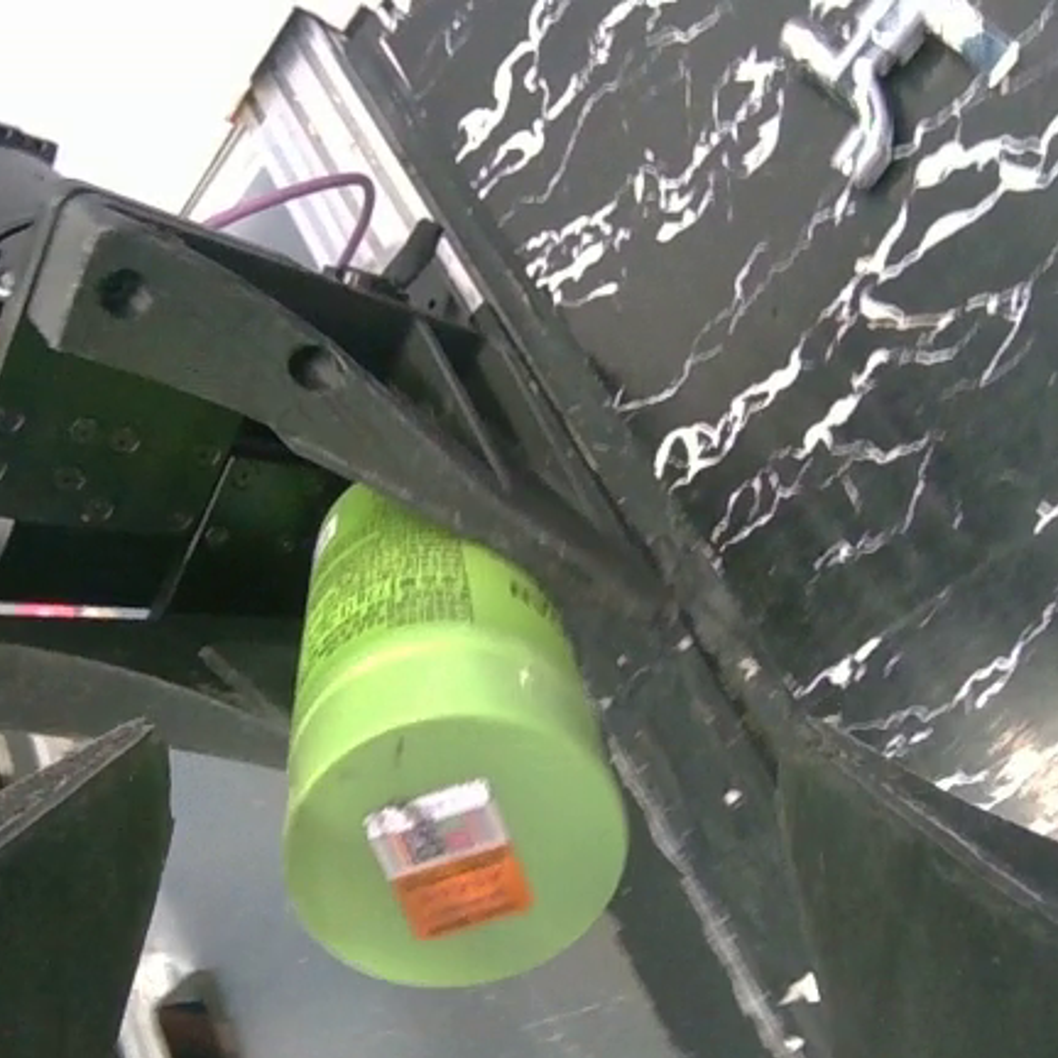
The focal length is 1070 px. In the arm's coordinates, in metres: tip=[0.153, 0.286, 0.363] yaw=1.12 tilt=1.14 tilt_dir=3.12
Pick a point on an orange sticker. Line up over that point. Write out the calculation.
Orange sticker: pixel (466, 892)
Where the gripper would land: (473, 734)
Error right in the image: about -0.006 m
Error up in the image: about -0.023 m
Image right, in the arm's axes = (cos(yaw), sin(yaw)) = (cos(1.12), sin(1.12)) = (0.436, 0.900)
Image up, in the arm's axes = (-sin(yaw), cos(yaw)) = (-0.900, 0.436)
Move = error right * image right + error up * image up = -0.006 * (0.436, 0.900) + (-0.023) * (-0.900, 0.436) = (0.018, -0.015) m
Target = tip + move = (0.153, 0.286) + (0.018, -0.015) = (0.171, 0.271) m
Length of the move = sqrt(0.018^2 + (-0.015)^2) = 0.023 m
Lined up already (within 0.02 m)? 0.023 >= 0.02, so no
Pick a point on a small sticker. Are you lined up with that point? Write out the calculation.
Small sticker: pixel (437, 833)
Where the gripper would land: (473, 734)
Error right in the image: about -0.005 m
Error up in the image: about -0.013 m
Image right, in the arm's axes = (cos(yaw), sin(yaw)) = (cos(1.12), sin(1.12)) = (0.436, 0.900)
Image up, in the arm's axes = (-sin(yaw), cos(yaw)) = (-0.900, 0.436)
Move = error right * image right + error up * image up = -0.005 * (0.436, 0.900) + (-0.013) * (-0.900, 0.436) = (0.010, -0.010) m
Target = tip + move = (0.153, 0.286) + (0.010, -0.010) = (0.163, 0.276) m
Length of the move = sqrt(0.010^2 + (-0.010)^2) = 0.014 m
Lined up (within 0.02 m)? 0.014 < 0.02, so yes
